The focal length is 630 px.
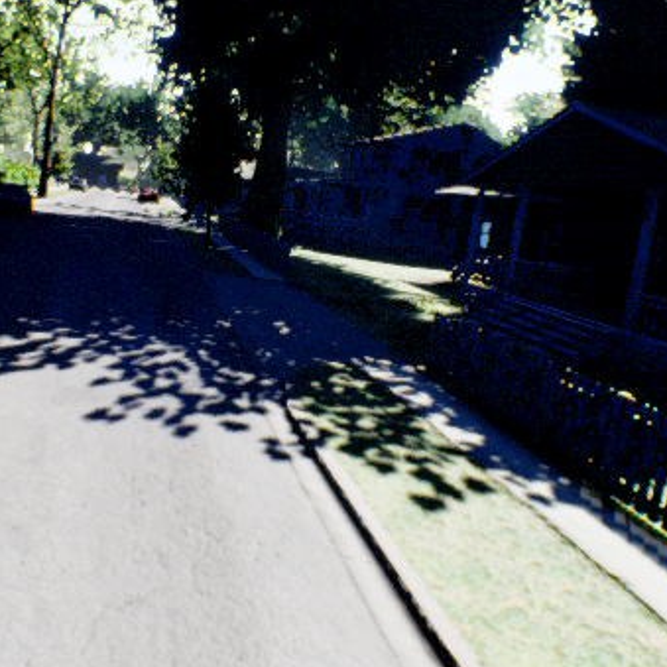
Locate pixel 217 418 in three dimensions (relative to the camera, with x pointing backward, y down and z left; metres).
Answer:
(-8.65, 1.10, 1.62)

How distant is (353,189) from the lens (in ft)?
170

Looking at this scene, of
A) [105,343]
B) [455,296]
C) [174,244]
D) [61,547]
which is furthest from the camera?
[174,244]

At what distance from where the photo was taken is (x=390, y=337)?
1624 centimetres

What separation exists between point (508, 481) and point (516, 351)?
108 inches

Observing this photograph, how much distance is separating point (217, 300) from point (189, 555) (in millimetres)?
11968

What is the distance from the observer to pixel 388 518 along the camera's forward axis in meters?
6.67

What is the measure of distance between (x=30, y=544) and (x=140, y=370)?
16.2ft

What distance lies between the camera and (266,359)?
1195cm

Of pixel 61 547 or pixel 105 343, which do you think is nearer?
pixel 61 547

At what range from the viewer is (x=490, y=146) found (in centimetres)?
4750

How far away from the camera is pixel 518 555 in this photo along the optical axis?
21.3 ft

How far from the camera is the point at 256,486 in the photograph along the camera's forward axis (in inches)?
274

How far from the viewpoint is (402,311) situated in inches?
815

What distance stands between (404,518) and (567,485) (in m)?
2.80

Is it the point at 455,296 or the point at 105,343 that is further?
the point at 455,296

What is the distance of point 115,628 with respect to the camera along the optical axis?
447cm

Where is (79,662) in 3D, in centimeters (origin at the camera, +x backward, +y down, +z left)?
(-412, 205, 163)

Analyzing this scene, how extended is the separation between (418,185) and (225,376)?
127ft

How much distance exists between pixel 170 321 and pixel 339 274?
15.6 metres

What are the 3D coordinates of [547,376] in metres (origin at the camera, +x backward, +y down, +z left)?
(-9.73, 0.53, -2.99)

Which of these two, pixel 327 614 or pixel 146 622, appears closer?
pixel 146 622

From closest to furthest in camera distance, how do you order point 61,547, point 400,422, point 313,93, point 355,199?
point 61,547
point 400,422
point 313,93
point 355,199
